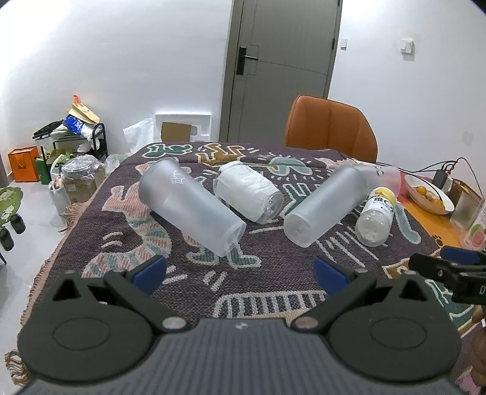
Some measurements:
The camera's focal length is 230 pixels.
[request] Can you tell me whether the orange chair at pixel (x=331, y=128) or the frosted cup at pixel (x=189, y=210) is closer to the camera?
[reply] The frosted cup, by the look of it.
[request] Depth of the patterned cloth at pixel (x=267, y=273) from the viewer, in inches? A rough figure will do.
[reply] 11in from the camera.
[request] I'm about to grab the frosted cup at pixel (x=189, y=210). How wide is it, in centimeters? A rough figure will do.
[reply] 7cm wide.
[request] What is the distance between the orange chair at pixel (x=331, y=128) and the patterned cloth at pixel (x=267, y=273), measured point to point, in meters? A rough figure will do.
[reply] Close to 0.84m.
